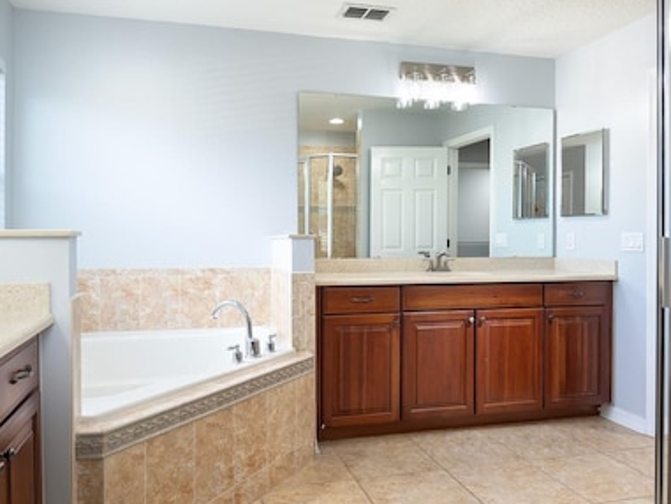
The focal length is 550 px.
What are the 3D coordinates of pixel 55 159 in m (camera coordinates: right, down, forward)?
(-1.54, -0.51, 3.03)

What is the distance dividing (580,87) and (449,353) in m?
1.96

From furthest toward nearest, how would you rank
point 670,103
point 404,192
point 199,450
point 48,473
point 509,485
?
point 404,192, point 509,485, point 199,450, point 48,473, point 670,103

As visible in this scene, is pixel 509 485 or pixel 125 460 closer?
pixel 125 460

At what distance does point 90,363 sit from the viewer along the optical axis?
2884mm

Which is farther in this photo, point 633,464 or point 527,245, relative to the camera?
point 527,245

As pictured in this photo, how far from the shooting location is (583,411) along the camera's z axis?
3.47 metres

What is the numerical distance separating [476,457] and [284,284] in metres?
1.31

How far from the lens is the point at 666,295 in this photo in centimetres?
120

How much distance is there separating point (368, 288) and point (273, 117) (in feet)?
3.91

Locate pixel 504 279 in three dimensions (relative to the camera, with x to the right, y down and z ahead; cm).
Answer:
(98, 16, 323)

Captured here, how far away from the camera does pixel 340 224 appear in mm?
3442

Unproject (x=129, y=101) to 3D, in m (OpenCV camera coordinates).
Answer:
(-1.17, -0.85, 3.11)

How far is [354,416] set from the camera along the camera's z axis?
301 cm

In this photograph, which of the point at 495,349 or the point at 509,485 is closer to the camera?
the point at 509,485

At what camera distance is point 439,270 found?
11.8 ft

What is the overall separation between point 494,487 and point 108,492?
5.35ft

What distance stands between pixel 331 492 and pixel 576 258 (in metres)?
2.25

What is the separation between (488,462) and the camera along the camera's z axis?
2.77 metres

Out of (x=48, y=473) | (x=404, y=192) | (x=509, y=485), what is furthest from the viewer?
(x=404, y=192)

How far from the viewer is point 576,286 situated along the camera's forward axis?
3.33 meters

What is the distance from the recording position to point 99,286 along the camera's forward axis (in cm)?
307

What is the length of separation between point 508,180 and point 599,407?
155cm
